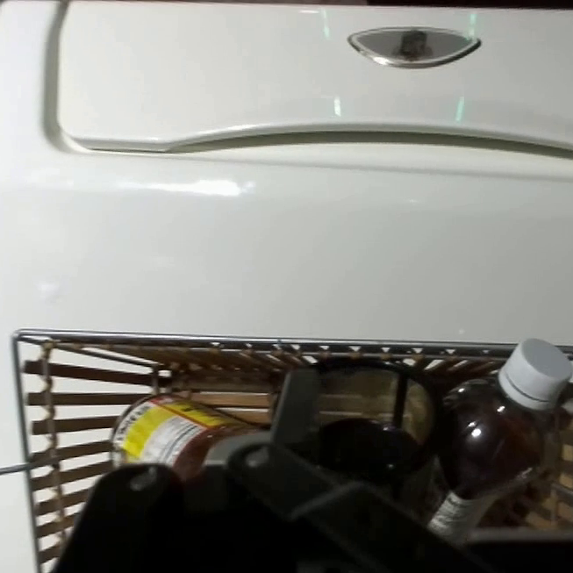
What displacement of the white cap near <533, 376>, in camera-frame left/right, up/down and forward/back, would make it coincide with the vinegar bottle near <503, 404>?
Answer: Left by 0.011 m, then down by 0.017 m, then forward by 0.021 m
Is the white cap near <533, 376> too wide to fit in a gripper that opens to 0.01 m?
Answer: Yes
